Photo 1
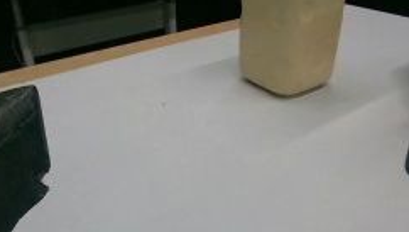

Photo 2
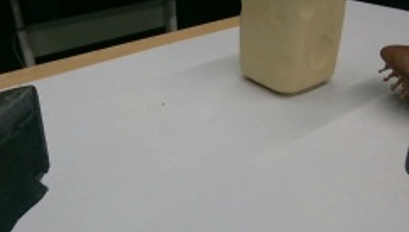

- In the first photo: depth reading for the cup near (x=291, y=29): 33.5cm
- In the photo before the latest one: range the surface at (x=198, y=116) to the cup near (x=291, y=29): 11.7cm
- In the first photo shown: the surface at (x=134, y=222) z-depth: 23.1cm
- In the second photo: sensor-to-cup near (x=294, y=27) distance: 32.8cm
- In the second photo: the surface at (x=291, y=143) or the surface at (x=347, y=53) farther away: the surface at (x=347, y=53)
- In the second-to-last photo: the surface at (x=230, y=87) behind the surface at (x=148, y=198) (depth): 15.4cm
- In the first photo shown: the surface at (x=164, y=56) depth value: 49.2cm
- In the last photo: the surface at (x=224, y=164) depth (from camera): 27.8cm
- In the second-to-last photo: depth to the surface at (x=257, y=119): 34.3cm
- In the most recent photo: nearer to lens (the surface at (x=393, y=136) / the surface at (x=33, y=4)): the surface at (x=393, y=136)
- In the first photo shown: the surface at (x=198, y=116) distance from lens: 35.0cm
